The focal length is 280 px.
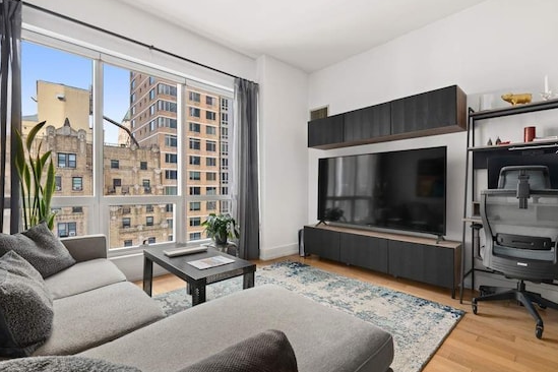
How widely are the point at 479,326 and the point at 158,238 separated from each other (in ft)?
10.6

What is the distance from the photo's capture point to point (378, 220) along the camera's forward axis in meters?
3.40

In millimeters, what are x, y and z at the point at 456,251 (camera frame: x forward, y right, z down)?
(2758, 1707, 636)

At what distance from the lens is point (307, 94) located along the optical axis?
176 inches

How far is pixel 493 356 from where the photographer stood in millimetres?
1751

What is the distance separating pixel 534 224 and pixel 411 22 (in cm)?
241

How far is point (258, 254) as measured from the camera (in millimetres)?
3861

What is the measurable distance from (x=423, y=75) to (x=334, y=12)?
1.26m

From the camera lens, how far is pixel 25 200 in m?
2.20

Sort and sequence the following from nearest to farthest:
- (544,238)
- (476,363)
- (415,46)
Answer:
1. (476,363)
2. (544,238)
3. (415,46)

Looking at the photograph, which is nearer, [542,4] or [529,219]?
[529,219]

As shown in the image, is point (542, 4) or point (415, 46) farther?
point (415, 46)

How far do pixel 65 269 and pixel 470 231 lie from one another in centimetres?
365

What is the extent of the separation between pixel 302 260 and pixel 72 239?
272 centimetres

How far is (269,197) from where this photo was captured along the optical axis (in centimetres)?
394

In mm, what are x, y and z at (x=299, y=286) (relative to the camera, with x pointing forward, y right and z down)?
(2844, 199, 1034)

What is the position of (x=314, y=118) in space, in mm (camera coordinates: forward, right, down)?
(4480, 554, -1083)

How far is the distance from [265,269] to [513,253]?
2.35 m

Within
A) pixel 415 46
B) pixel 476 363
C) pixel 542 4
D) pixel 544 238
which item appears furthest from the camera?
pixel 415 46

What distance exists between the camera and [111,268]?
1891 mm

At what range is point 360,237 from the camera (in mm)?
3343

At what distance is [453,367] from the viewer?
1.64m

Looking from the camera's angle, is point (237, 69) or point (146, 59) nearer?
point (146, 59)
